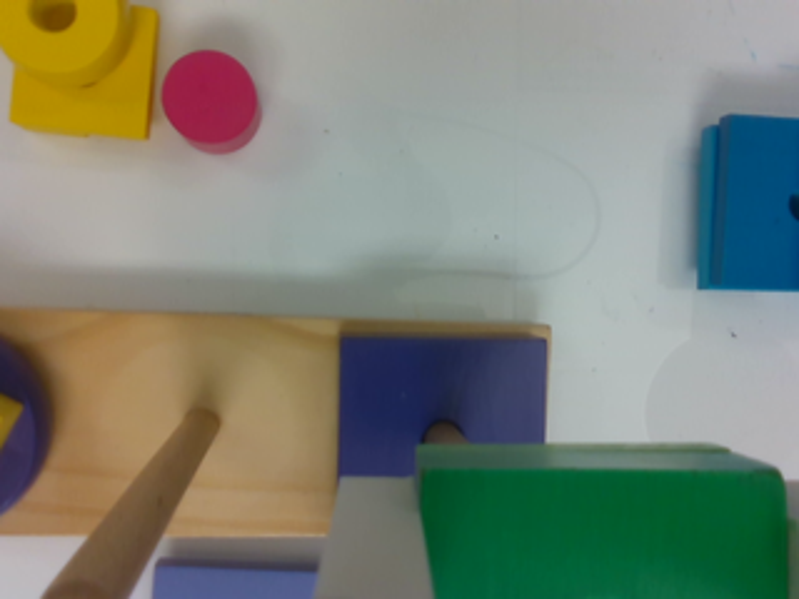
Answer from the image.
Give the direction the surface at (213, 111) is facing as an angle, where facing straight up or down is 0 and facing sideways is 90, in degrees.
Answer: 4 degrees
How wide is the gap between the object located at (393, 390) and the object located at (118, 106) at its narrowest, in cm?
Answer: 10.7 cm
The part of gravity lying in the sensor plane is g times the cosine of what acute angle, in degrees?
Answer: 84 degrees
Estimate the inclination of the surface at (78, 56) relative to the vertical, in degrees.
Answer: 87 degrees
